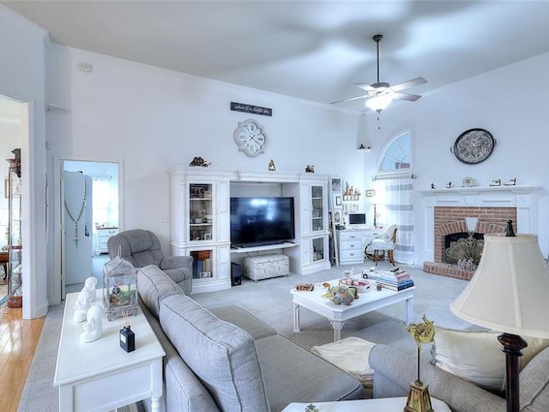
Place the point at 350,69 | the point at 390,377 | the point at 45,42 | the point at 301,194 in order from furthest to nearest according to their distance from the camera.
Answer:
the point at 301,194, the point at 350,69, the point at 45,42, the point at 390,377

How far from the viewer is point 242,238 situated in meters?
5.18

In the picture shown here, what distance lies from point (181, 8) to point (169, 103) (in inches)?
68.7

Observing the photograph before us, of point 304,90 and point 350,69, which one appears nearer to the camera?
point 350,69

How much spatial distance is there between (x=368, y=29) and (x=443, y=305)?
3.55 metres

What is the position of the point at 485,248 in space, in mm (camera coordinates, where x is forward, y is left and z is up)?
(1015, -684, -139)

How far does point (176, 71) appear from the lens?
4727mm

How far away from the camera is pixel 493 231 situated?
5063mm

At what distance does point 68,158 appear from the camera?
4000 mm

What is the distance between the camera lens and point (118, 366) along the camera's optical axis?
1.18 meters

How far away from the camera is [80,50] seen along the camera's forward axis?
13.2 feet

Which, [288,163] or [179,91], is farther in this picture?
[288,163]

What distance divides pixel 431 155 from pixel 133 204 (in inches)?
211

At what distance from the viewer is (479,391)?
1204 mm

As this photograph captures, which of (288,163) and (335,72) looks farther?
(288,163)

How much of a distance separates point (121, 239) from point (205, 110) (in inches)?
98.2

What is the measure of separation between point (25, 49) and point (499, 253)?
15.5ft

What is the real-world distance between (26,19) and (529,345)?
5.11 meters

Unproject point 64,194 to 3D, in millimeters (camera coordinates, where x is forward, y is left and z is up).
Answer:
(4380, 3096, 171)

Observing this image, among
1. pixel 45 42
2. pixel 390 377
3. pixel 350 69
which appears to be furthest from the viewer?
pixel 350 69

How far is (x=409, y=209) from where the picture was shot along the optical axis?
621cm

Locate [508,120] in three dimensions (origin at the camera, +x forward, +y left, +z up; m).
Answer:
(4.92, -3.67, 1.34)

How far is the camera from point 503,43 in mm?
4151
